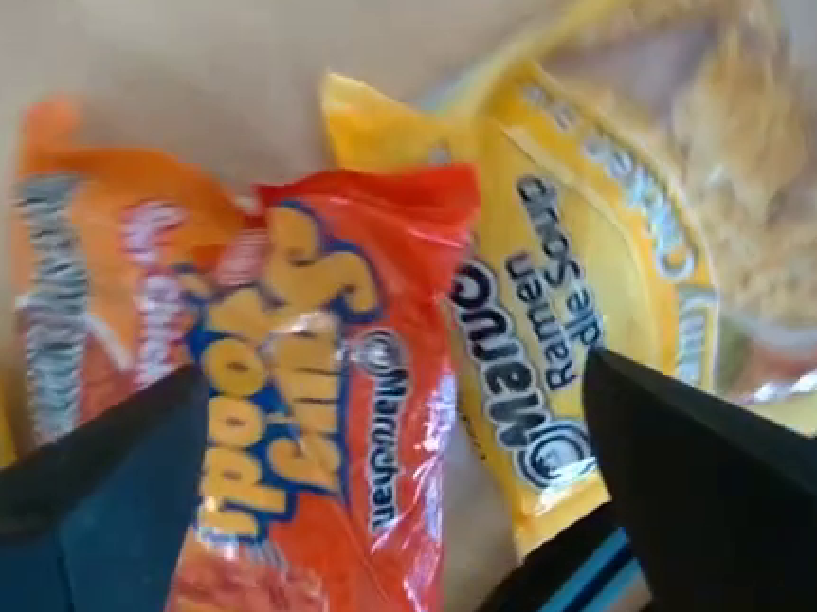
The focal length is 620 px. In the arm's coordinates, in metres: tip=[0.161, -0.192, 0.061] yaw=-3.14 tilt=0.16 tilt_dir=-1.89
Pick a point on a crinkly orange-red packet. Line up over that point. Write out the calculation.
Crinkly orange-red packet: at (319, 338)
Spot straight below the gripper: (370, 356)
Offset right in the picture ≈ -0.011 m
Offset up in the picture ≈ 0.004 m
Picture right, in the arm's axes = (cos(yaw), sin(yaw)) = (cos(-3.14), sin(-3.14)) = (-1.000, -0.002)
Picture up, in the arm's axes = (-sin(yaw), cos(yaw)) = (0.002, -1.000)
Move = offset right · picture right + offset up · picture up = -0.011 · (-1.000, -0.002) + 0.004 · (0.002, -1.000) = (0.011, -0.004) m
New position = tip + move = (0.161, -0.192) + (0.011, -0.004) = (0.172, -0.196) m
Length of the move = √(0.011² + (-0.004)²) = 0.012 m
Lined up before the move (within 0.02 m)? 0.012 < 0.02, so yes
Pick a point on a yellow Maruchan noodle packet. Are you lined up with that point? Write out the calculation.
Yellow Maruchan noodle packet: at (668, 241)
Spot straight below the gripper: (370, 356)
Offset right in the picture ≈ 0.075 m
Offset up in the picture ≈ 0.023 m
Picture right, in the arm's axes = (cos(yaw), sin(yaw)) = (cos(-3.14), sin(-3.14)) = (-1.000, -0.002)
Picture up, in the arm's axes = (-sin(yaw), cos(yaw)) = (0.002, -1.000)
Move = offset right · picture right + offset up · picture up = 0.075 · (-1.000, -0.002) + 0.023 · (0.002, -1.000) = (-0.075, -0.023) m
New position = tip + move = (0.161, -0.192) + (-0.075, -0.023) = (0.086, -0.215) m
Length of the move = √((-0.075)² + (-0.023)²) = 0.078 m
Lined up (within 0.02 m)? 0.078 ≥ 0.02, so no
